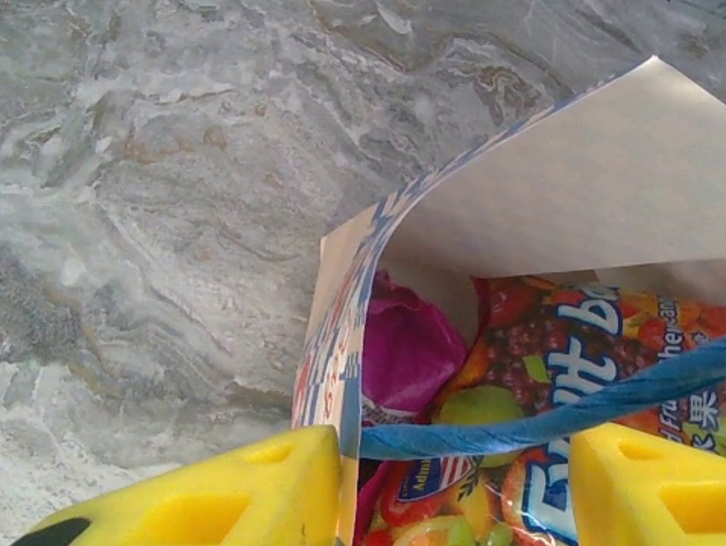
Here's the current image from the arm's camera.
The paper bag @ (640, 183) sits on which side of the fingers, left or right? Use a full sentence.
With respect to the fingers, the paper bag @ (640, 183) is located on the right.
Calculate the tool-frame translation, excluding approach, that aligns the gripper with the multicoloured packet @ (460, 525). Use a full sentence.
The alignment correction needed for the multicoloured packet @ (460, 525) in the gripper frame is 0.4 cm right and 11.2 cm down.
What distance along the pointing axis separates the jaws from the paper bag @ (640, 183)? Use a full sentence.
Along the gripper's pointing direction, the paper bag @ (640, 183) lies ahead of the fingertips by 9.1 cm.
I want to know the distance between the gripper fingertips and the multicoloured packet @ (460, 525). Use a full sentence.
Measured from the fingertips, the multicoloured packet @ (460, 525) is 13.5 cm away.
